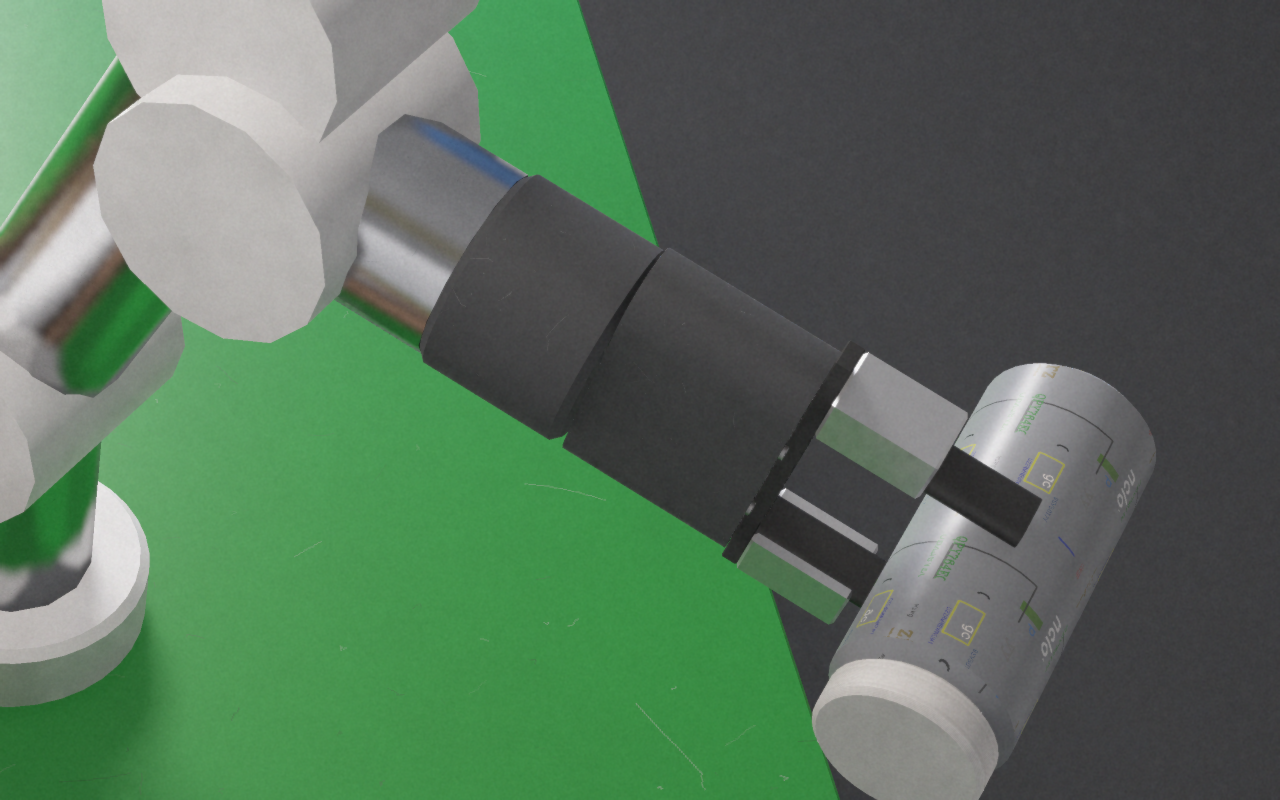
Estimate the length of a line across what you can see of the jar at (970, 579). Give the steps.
Physical size ≈ 6.0 cm
Endpoints: (899, 541), (1071, 633)
Size in pixels = √((1071 − 899)² + (633 − 541)²) = 195 px
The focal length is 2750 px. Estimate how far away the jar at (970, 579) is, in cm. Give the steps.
Depth = focal length × physical size / size in pixels = 2750 × 6.0 / 195 = 84.6 cm
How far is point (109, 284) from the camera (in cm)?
95.7
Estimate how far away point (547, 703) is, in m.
1.170
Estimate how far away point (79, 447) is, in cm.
103.5
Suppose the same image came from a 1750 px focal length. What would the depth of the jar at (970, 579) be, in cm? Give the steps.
Depth = focal length × physical size / size in pixels = 1750 × 6.0 / 195 = 53.8 cm
